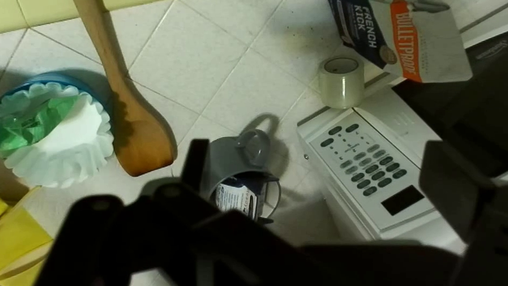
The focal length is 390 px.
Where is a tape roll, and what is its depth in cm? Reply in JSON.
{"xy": [340, 86], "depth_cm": 50.4}
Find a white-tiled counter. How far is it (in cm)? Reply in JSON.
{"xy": [215, 42], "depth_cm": 46.7}
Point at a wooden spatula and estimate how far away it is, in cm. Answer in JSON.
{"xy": [125, 93], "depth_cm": 45.4}
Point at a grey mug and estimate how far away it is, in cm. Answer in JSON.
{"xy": [234, 152], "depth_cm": 50.1}
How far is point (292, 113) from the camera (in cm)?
55.2
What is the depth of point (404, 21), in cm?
37.5
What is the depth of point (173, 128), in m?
0.506
